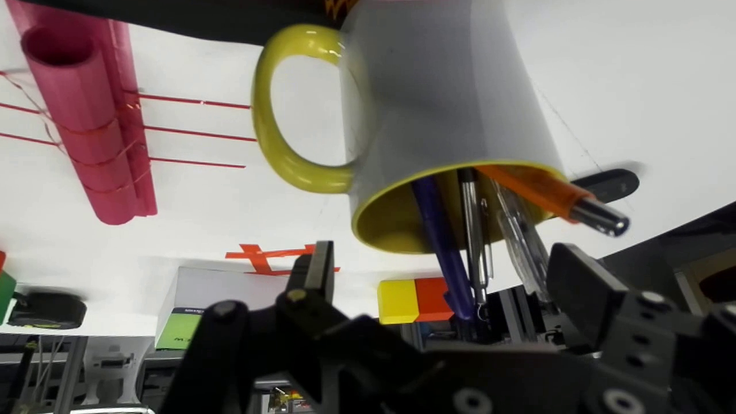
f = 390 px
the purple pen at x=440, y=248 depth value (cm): 17.8
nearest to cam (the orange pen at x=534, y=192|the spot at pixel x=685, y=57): orange pen at x=534, y=192
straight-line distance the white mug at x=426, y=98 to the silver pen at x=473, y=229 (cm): 6.9
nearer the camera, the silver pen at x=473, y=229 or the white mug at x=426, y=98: white mug
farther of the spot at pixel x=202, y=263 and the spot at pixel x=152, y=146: spot at pixel x=202, y=263
